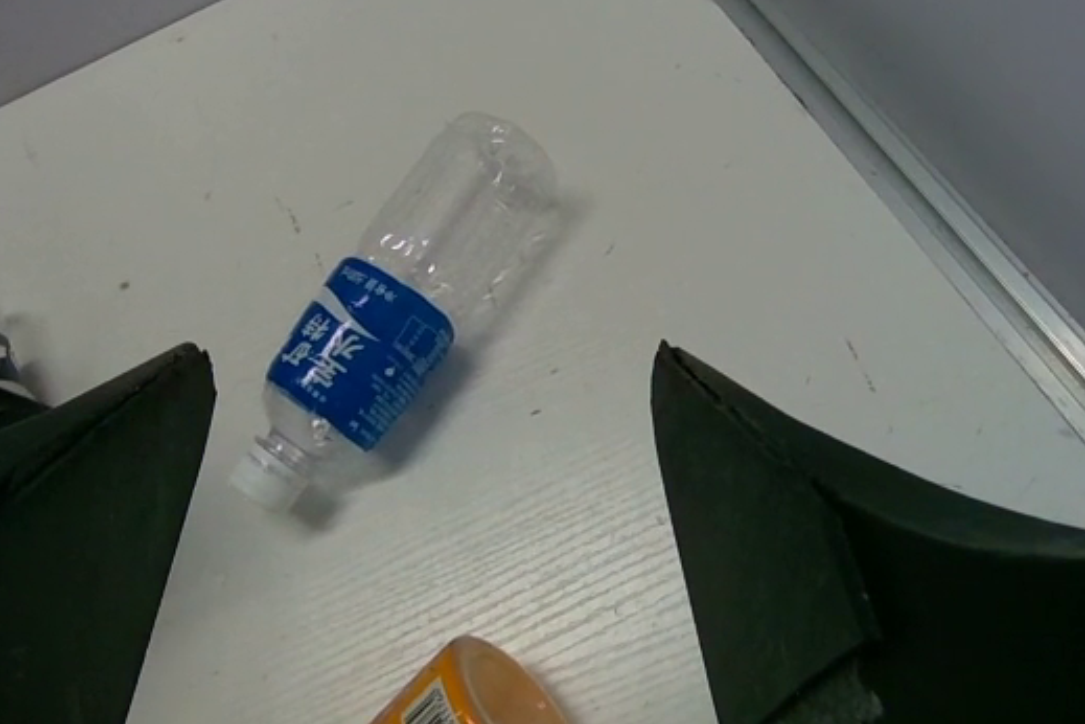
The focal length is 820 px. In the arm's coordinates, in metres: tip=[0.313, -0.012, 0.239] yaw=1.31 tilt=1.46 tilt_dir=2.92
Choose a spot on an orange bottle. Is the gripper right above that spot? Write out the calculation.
Orange bottle: at (471, 712)
Spot straight below the gripper: (606, 602)
Error right in the image ~ -0.036 m
Error up in the image ~ -0.045 m
Image right, in the arm's axes = (cos(yaw), sin(yaw)) = (cos(1.31), sin(1.31)) = (0.258, 0.966)
Image up, in the arm's axes = (-sin(yaw), cos(yaw)) = (-0.966, 0.258)
Move = error right * image right + error up * image up = -0.036 * (0.258, 0.966) + (-0.045) * (-0.966, 0.258) = (0.034, -0.046) m
New position = tip + move = (0.313, -0.012) + (0.034, -0.046) = (0.347, -0.058) m
Length of the move = sqrt(0.034**2 + (-0.046)**2) = 0.057 m
Lined up (within 0.02 m)? 0.057 >= 0.02, so no
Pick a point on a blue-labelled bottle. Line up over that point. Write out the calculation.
Blue-labelled bottle: at (452, 237)
Spot straight below the gripper: (606, 602)
Error right in the image ~ -0.056 m
Error up in the image ~ 0.165 m
Image right, in the arm's axes = (cos(yaw), sin(yaw)) = (cos(1.31), sin(1.31)) = (0.258, 0.966)
Image up, in the arm's axes = (-sin(yaw), cos(yaw)) = (-0.966, 0.258)
Move = error right * image right + error up * image up = -0.056 * (0.258, 0.966) + 0.165 * (-0.966, 0.258) = (-0.174, -0.012) m
New position = tip + move = (0.313, -0.012) + (-0.174, -0.012) = (0.139, -0.024) m
Length of the move = sqrt((-0.174)**2 + (-0.012)**2) = 0.174 m
Lined up before the move (within 0.02 m)? 0.174 >= 0.02, so no
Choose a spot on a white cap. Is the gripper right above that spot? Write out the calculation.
White cap: at (262, 478)
Spot straight below the gripper: (606, 602)
Error right in the image ~ -0.137 m
Error up in the image ~ 0.048 m
Image right, in the arm's axes = (cos(yaw), sin(yaw)) = (cos(1.31), sin(1.31)) = (0.258, 0.966)
Image up, in the arm's axes = (-sin(yaw), cos(yaw)) = (-0.966, 0.258)
Move = error right * image right + error up * image up = -0.137 * (0.258, 0.966) + 0.048 * (-0.966, 0.258) = (-0.082, -0.120) m
New position = tip + move = (0.313, -0.012) + (-0.082, -0.120) = (0.231, -0.132) m
Length of the move = sqrt((-0.082)**2 + (-0.120)**2) = 0.145 m
Lined up (within 0.02 m)? 0.145 >= 0.02, so no
